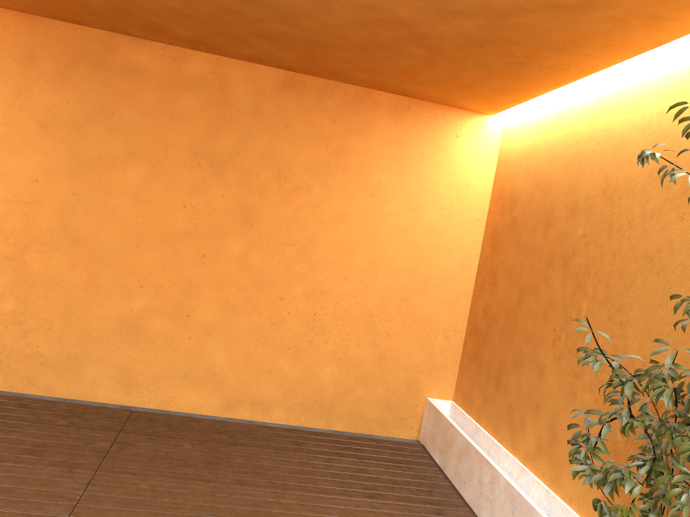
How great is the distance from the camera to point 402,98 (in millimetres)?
5192

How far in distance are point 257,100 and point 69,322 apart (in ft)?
7.86

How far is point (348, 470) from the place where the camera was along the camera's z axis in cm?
442

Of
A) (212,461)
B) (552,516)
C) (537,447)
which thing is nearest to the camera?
(552,516)

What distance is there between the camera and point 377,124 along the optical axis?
5.17 meters

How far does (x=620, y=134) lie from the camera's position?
3588 millimetres

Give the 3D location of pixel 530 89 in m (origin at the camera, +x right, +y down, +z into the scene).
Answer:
(1.34, -1.23, 4.33)

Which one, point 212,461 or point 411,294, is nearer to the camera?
point 212,461

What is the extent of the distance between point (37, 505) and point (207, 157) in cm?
284

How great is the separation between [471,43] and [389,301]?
7.93ft

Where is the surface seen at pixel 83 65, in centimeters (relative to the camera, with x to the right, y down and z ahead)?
(-208, -154, 477)

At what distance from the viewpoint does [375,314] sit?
17.3 feet

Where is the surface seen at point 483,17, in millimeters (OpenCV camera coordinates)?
(739, -1286, 3190)

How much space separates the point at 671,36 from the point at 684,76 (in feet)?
0.79

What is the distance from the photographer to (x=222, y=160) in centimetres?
499

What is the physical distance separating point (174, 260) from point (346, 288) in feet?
4.84

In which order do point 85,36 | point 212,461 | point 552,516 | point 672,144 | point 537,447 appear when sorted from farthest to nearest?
point 85,36, point 212,461, point 537,447, point 552,516, point 672,144

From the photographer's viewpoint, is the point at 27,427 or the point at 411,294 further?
the point at 411,294

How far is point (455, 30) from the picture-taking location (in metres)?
3.44

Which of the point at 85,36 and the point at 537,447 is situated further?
the point at 85,36

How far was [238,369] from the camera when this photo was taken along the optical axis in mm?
5130

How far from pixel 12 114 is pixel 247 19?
7.19 feet

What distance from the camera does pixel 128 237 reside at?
4.91 m
